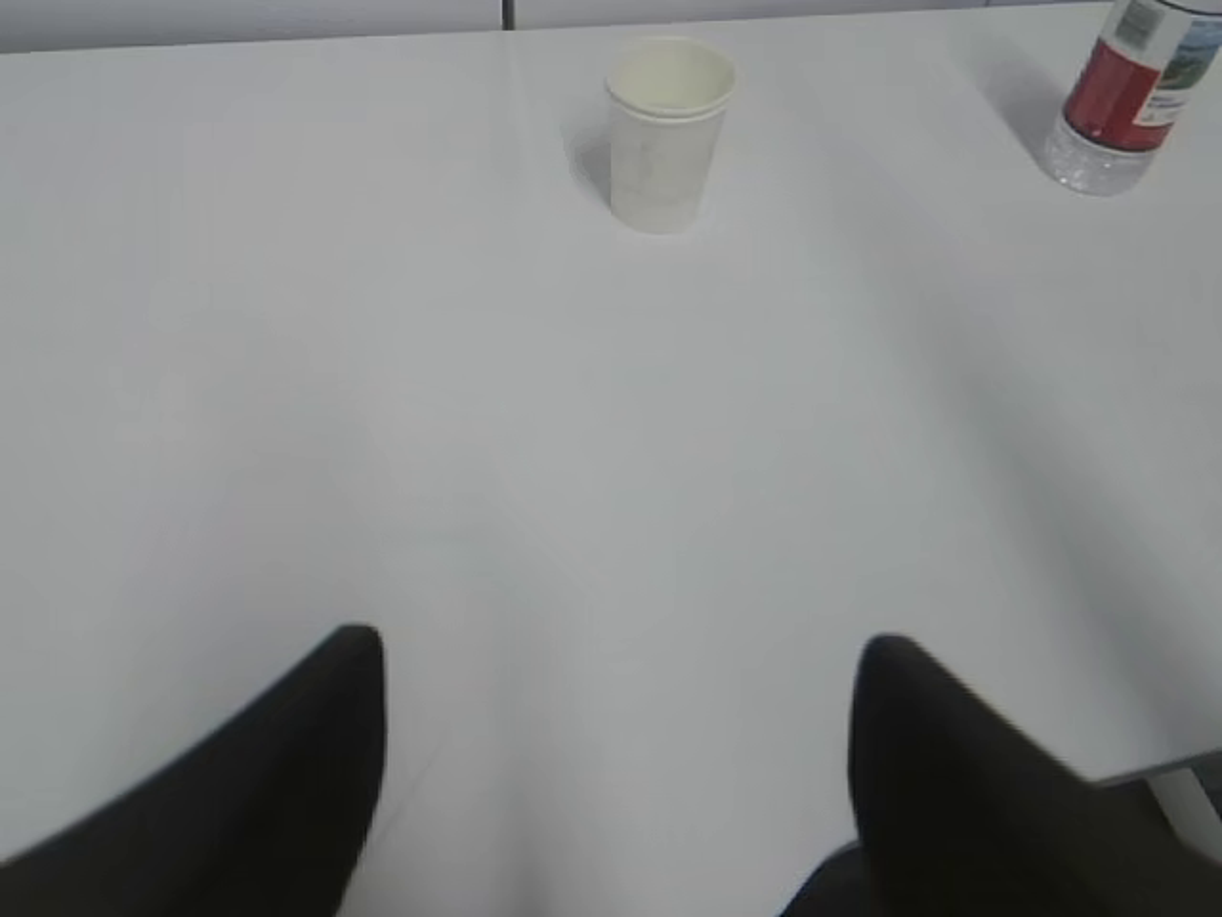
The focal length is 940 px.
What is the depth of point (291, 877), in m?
0.089
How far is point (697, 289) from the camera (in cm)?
50.8
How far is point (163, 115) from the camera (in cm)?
58.5
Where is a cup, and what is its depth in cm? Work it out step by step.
Location: (673, 85)
Endpoints: (612, 119), (715, 148)
Span in pixels = sqrt((715 - 612)^2 + (148 - 119)^2) = 107 px
Physical span ≈ 5.6 cm
Distance from the camera = focal length * physical span / span in pixels = 940 * 5.6 / 107 = 49.2 cm
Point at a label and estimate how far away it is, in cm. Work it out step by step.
Location: (1156, 48)
Endpoints: (1094, 46), (1188, 93)
Span in pixels = sqrt((1188 - 1094)^2 + (93 - 46)^2) = 105 px
Physical span ≈ 5.6 cm
Distance from the camera = focal length * physical span / span in pixels = 940 * 5.6 / 105 = 50.1 cm
